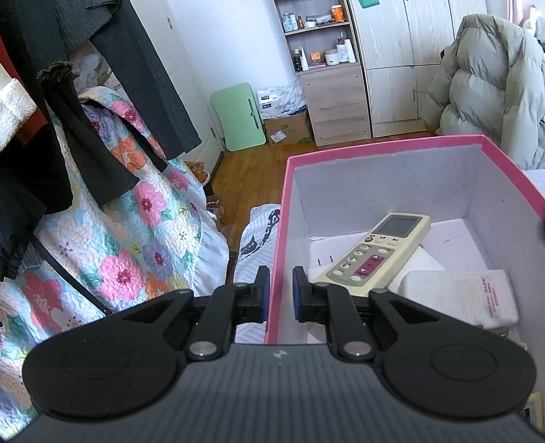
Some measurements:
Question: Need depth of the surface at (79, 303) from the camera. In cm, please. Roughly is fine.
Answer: Approx. 53 centimetres

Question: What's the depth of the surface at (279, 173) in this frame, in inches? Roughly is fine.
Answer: Approx. 73 inches

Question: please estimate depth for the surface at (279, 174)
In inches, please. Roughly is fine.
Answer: Approx. 72 inches

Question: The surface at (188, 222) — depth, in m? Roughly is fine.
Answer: Approx. 1.01 metres

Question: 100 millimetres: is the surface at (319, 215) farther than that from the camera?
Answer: Yes

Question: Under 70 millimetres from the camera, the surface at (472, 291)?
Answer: No

